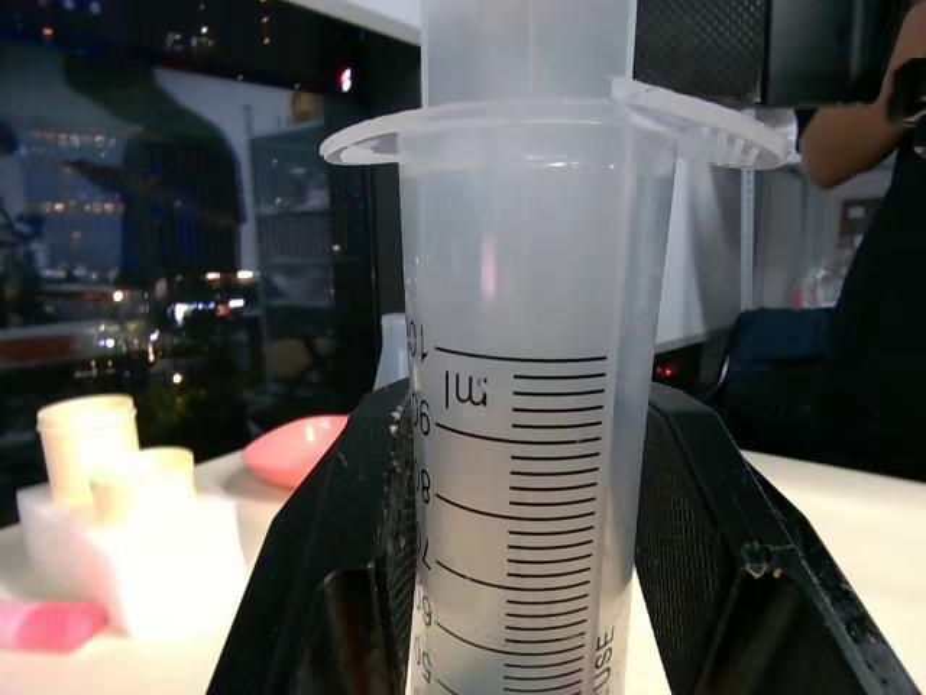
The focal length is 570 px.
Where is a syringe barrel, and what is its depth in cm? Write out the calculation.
Location: (486, 49)
Edge pixels: (423, 52), (628, 52)
Span in pixels = 628 - 423 = 205 px
Real span ≈ 2.7 cm
Distance = focal length * real span / span in pixels = 570 * 2.7 / 205 = 7.5 cm
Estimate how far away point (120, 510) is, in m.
0.366
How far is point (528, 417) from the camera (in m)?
0.071
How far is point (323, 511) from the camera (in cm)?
6.6
